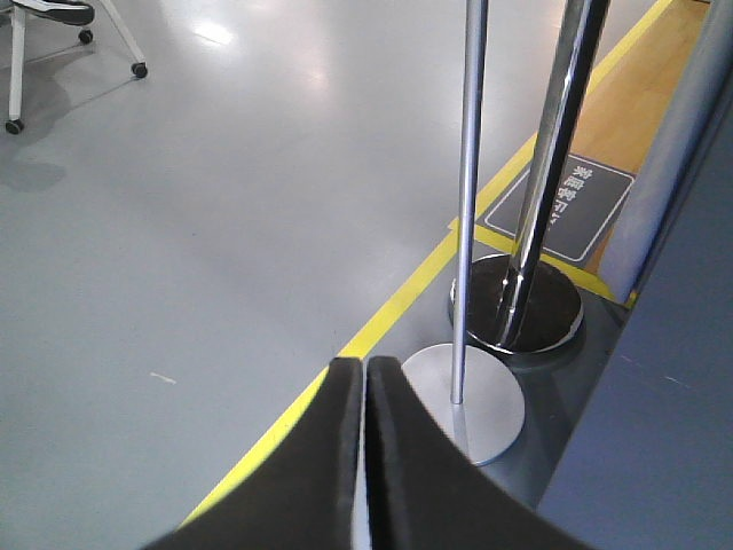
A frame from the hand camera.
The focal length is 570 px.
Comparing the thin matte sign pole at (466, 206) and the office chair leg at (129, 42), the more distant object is the office chair leg.
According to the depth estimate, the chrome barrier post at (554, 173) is 3.2 feet from the camera.
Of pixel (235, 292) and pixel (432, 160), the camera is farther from pixel (432, 160).
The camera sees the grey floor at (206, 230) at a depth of 5.1 feet.
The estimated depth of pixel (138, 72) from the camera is 7.1 feet.
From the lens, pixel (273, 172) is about 5.6 feet away.
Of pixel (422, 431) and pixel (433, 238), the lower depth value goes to pixel (422, 431).
